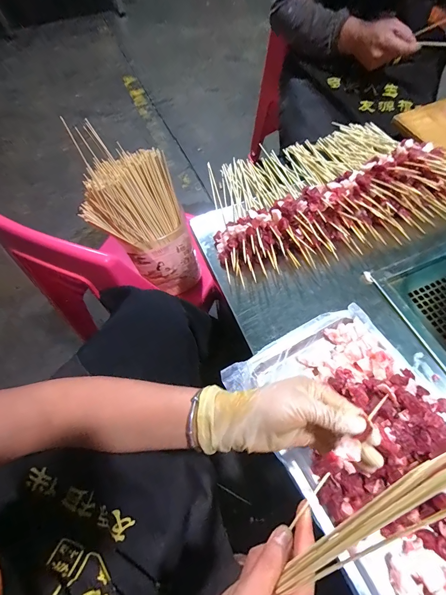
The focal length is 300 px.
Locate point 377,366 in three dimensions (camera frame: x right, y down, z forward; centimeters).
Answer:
(19.5, 8.7, 38.0)

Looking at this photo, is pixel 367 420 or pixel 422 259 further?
pixel 422 259

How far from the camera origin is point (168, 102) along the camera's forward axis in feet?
5.387

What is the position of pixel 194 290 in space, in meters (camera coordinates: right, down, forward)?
(-0.072, -0.018, 0.759)

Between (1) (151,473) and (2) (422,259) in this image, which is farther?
(2) (422,259)

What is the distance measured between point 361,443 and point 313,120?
844 mm

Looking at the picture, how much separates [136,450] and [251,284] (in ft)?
0.937

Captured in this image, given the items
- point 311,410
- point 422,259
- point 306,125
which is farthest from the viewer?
point 306,125

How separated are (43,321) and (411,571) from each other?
3.824ft

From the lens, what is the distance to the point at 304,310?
46.5cm

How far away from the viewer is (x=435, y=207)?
522 mm

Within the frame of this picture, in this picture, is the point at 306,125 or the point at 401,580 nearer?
the point at 401,580

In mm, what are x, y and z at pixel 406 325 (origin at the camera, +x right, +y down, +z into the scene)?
(270, 41, 443)

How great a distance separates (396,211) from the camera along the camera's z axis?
0.517 metres

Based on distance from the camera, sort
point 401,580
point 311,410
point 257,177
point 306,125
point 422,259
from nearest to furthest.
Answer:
point 311,410
point 401,580
point 422,259
point 257,177
point 306,125

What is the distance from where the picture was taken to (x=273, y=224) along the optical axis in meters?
0.491

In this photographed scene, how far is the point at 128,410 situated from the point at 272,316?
0.248 meters

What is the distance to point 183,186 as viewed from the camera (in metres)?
1.371

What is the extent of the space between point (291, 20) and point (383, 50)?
252mm

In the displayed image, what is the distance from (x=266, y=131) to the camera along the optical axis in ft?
4.252

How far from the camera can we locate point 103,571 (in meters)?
0.331

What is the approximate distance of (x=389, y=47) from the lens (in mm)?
696

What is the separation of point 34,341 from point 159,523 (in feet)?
3.064
